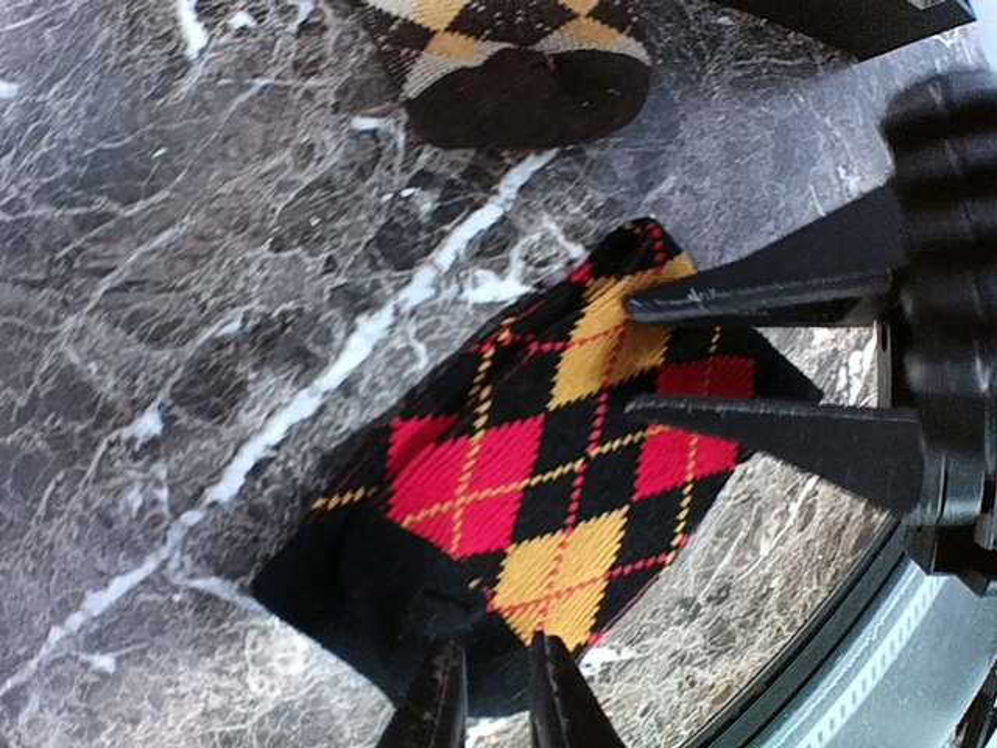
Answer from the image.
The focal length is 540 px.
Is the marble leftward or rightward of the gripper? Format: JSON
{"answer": "left"}

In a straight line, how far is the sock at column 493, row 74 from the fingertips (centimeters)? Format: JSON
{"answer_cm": 13.5}

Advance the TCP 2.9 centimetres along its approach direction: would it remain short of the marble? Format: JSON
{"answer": true}

